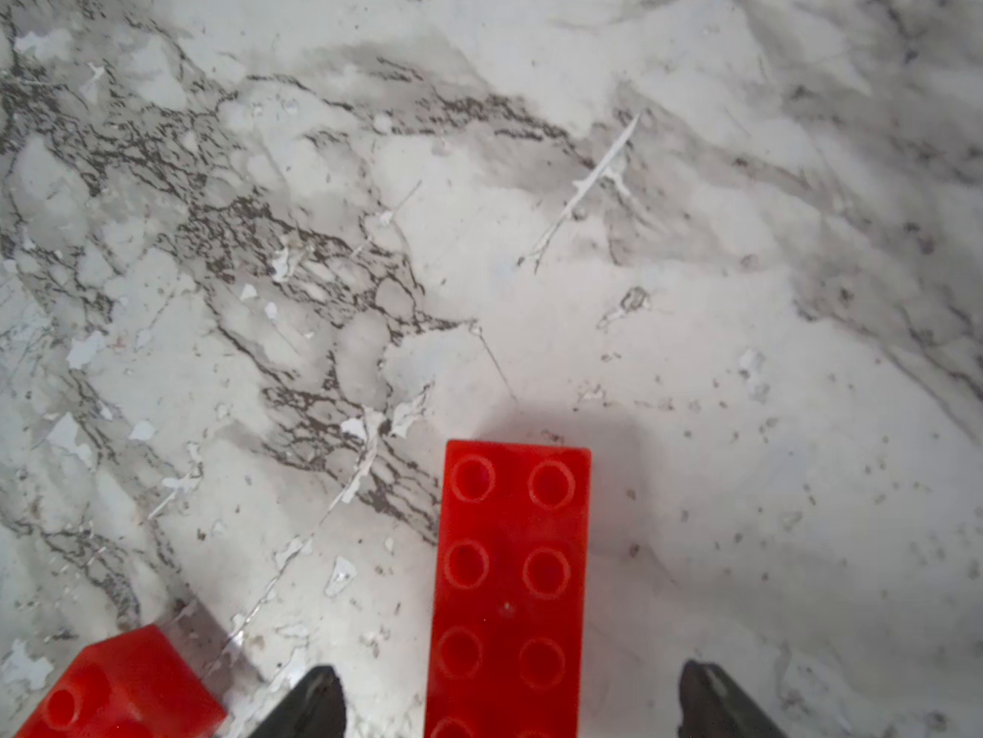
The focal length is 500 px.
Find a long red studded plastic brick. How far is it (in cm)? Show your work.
Pixel: (508, 610)
Opposite edges: (434, 610), (582, 620)
Size in pixels = √((582 − 434)² + (620 − 610)²) = 148 px
Physical size ≈ 3.1 cm
Depth = focal length × physical size ÷ size in pixels = 500 × 3.1 ÷ 148 = 10.5 cm
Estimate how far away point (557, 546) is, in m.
0.103
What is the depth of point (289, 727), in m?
0.081
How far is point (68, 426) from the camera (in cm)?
14.5
